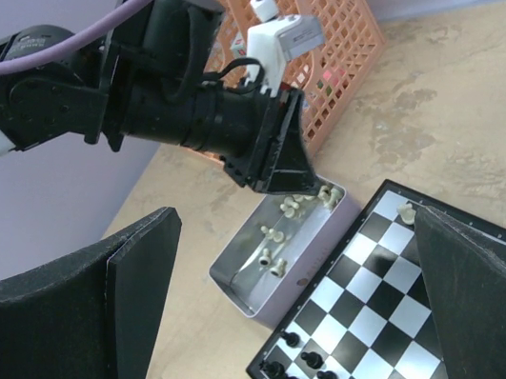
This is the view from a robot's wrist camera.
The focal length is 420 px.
Q1. Based on this wrist cam shot, is the chessboard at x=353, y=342 left of where the TCP is now?
A1. No

Q2. How far forward, along the gripper's axis, is the chessboard from the tips of the jaws? Write numbers in words.
A2. Two inches

